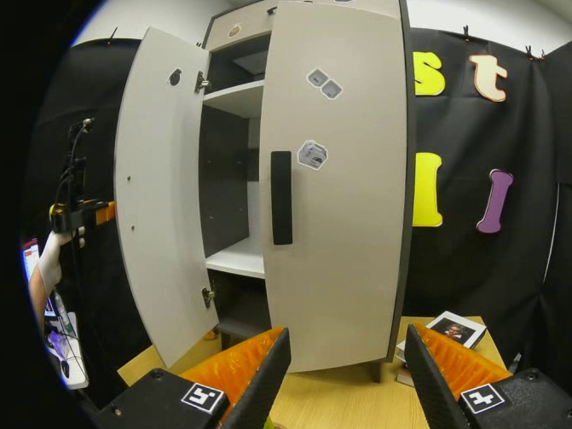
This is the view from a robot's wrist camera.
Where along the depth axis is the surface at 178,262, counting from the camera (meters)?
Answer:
0.565
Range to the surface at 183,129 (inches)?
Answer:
21.6
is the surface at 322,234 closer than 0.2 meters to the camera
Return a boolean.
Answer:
false
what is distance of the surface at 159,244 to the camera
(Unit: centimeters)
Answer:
51.5
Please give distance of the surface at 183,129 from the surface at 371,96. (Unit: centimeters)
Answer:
42.3
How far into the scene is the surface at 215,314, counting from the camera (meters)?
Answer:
0.660
